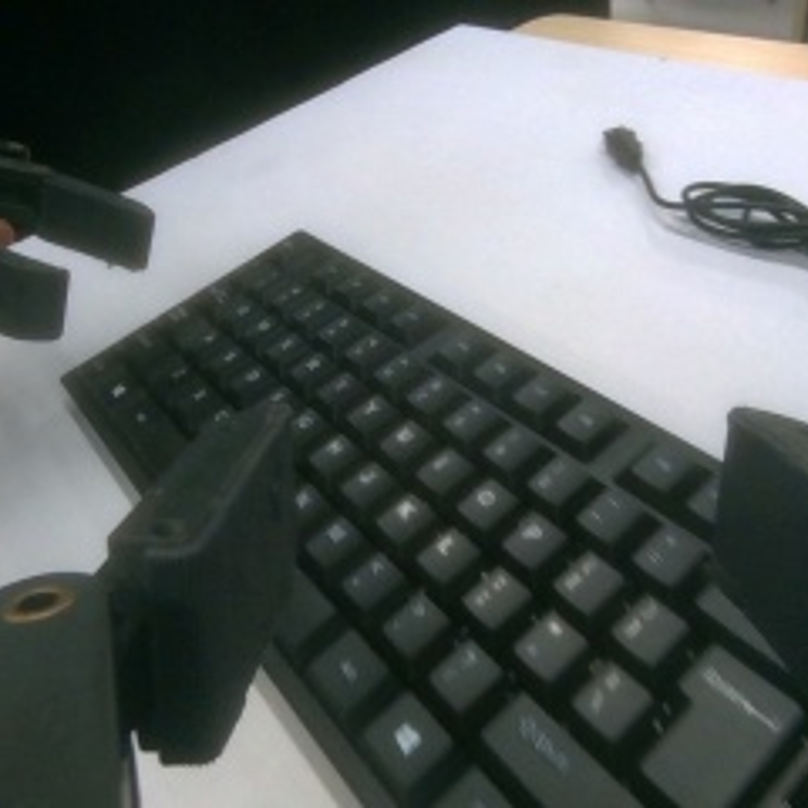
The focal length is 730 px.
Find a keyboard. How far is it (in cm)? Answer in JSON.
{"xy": [516, 661], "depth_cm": 17.4}
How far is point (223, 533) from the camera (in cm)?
7.3
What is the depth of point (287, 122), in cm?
50.7
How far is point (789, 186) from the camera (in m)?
0.333
